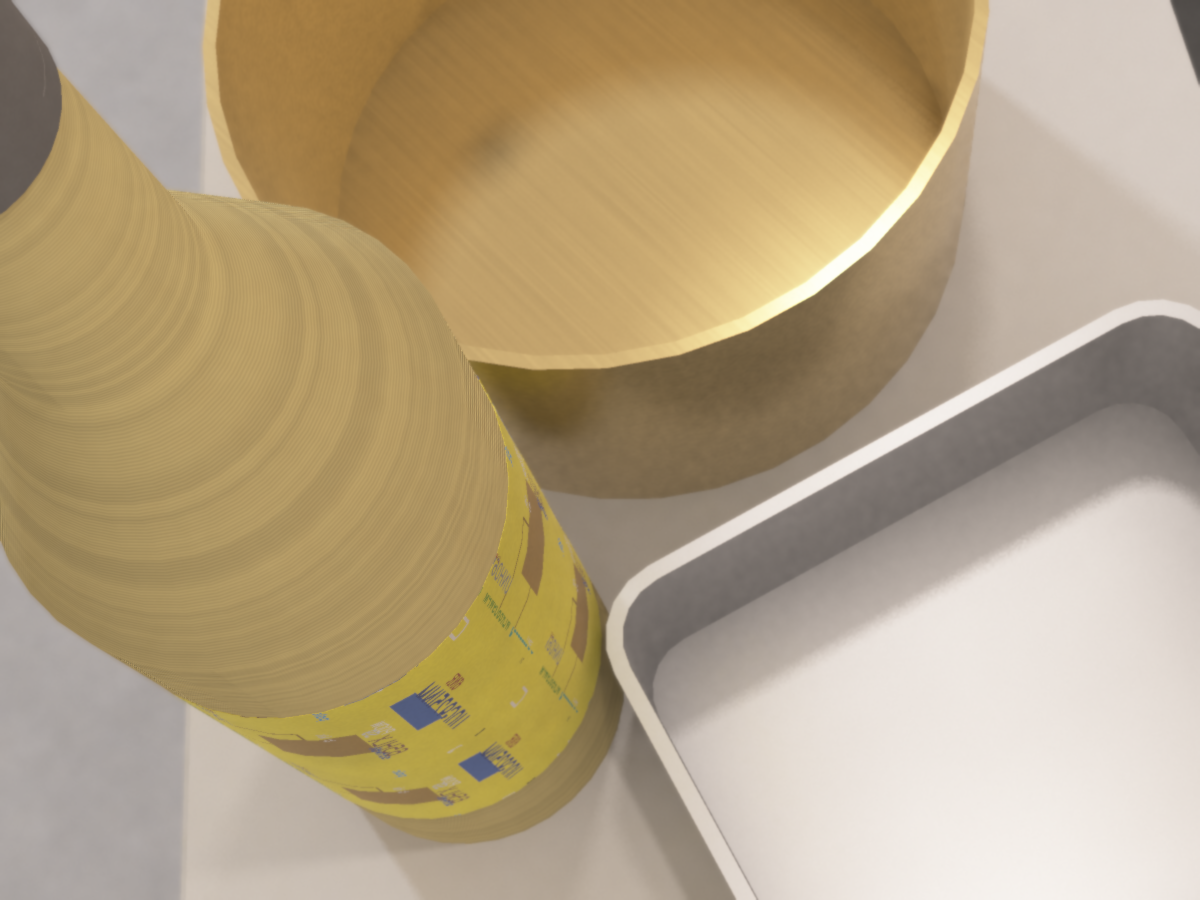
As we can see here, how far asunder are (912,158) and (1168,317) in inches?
3.94

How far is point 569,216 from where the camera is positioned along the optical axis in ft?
1.677

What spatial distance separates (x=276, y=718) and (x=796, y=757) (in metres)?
0.167

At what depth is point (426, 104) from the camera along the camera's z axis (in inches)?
20.79

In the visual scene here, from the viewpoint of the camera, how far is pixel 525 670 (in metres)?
0.374

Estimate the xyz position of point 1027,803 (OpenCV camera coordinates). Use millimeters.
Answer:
(96, 80, 448)

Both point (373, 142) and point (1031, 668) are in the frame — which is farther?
point (373, 142)

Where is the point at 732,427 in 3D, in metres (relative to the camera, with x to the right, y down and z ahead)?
(0.030, -0.005, 0.448)

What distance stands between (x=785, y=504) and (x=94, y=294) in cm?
21.8

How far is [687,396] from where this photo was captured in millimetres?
420

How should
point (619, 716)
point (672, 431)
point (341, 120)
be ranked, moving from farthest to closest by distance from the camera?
point (341, 120), point (619, 716), point (672, 431)

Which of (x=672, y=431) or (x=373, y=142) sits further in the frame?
(x=373, y=142)

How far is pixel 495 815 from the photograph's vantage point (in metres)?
0.440

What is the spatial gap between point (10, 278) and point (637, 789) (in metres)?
0.275

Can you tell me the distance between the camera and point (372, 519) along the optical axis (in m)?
0.285

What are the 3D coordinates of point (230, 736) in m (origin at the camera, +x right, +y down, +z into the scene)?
(-0.090, 0.070, 0.483)

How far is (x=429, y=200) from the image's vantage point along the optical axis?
519 mm

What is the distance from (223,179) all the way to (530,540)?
220 mm

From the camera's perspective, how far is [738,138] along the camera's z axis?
512 mm

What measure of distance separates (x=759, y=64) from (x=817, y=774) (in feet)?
0.607

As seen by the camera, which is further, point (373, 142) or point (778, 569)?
point (373, 142)

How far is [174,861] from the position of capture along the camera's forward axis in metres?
1.407

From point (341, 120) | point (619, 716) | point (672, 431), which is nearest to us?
point (672, 431)
